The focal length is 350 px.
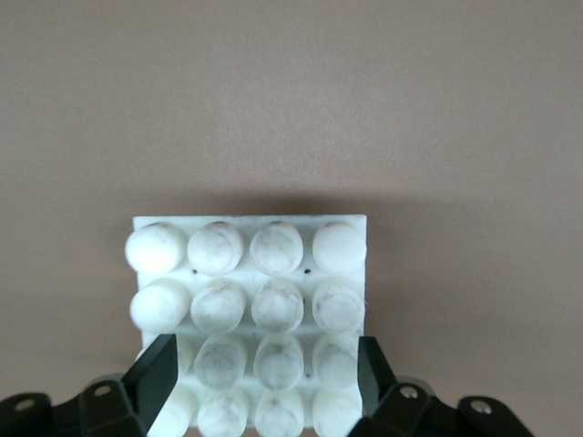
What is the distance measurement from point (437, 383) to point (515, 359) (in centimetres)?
4.7

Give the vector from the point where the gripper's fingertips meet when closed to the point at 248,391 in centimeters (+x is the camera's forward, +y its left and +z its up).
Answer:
(2.9, 1.4, -3.4)

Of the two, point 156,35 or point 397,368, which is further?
point 397,368

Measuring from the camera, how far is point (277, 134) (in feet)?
0.627

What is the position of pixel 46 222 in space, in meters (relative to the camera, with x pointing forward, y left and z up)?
(0.200, 0.142, -0.002)

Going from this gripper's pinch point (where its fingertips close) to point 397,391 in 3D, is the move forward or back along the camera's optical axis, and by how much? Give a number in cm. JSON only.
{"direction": "back", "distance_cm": 5.5}

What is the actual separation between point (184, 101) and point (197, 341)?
13.1 centimetres

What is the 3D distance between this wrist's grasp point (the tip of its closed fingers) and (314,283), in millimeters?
42

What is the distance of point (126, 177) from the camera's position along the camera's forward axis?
0.196m

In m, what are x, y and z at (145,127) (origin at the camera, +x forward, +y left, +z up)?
(0.192, 0.081, 0.051)

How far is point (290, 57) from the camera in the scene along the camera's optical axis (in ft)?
0.610

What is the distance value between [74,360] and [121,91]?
16.1 centimetres

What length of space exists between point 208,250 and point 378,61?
132 millimetres

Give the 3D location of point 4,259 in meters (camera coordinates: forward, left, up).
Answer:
(0.203, 0.169, -0.023)

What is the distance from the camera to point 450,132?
0.620 feet

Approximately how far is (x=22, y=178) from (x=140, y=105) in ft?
0.265

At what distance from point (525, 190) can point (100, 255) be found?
241 millimetres

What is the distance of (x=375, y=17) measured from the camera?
182 millimetres

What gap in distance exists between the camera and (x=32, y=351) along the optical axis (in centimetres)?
21.1

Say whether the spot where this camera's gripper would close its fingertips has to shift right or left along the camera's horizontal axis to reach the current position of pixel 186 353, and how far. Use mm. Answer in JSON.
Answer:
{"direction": "left", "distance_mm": 46}

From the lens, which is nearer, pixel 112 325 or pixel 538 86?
pixel 538 86

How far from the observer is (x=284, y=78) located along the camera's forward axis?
18.7 cm

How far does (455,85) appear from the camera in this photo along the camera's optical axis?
0.610 ft

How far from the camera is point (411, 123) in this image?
0.189 metres

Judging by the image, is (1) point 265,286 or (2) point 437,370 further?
(2) point 437,370
